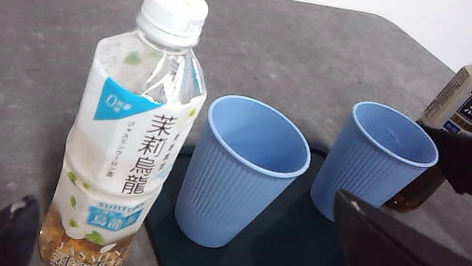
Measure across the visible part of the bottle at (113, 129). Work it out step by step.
True size ~ 5.9 cm
Opposite edges: (75, 117), (178, 151)
Size in pixels = sqrt((178 - 75)**2 + (151 - 117)**2) = 108 px
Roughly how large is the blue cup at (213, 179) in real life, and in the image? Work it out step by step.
True size ~ 12.1 cm
Opposite edges: (176, 214), (282, 115)
Size in pixels = sqrt((282 - 176)**2 + (214 - 115)**2) = 145 px
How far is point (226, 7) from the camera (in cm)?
77.9
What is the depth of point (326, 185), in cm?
42.7
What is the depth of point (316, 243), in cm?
40.4
